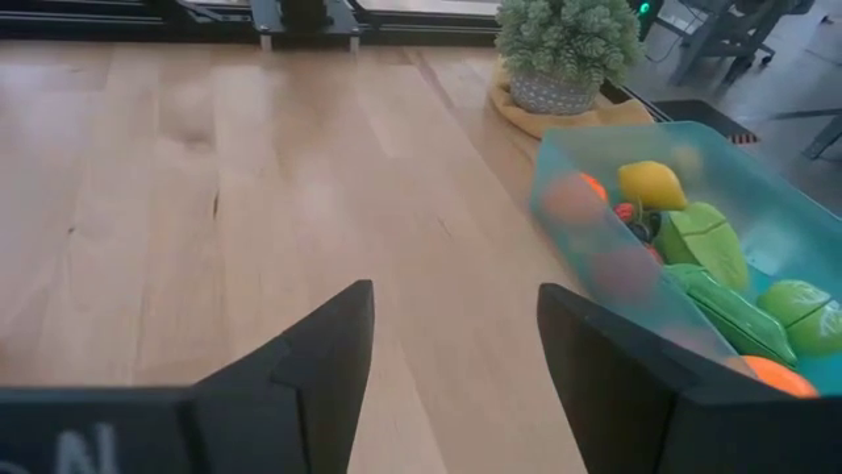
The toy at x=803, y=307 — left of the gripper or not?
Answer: No
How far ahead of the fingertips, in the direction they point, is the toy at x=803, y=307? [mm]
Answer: Estimated 150 millimetres.
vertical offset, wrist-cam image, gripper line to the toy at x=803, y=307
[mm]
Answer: Around 89 millimetres down, I think.
